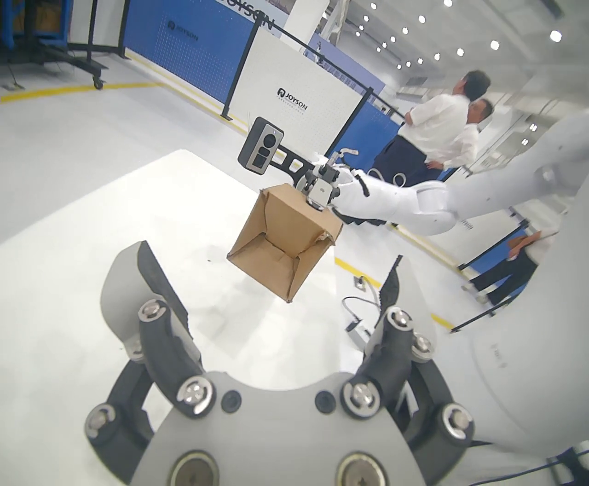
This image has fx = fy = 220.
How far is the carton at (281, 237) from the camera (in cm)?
19.6
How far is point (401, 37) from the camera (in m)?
4.802
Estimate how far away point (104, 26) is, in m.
2.171
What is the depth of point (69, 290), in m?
0.285
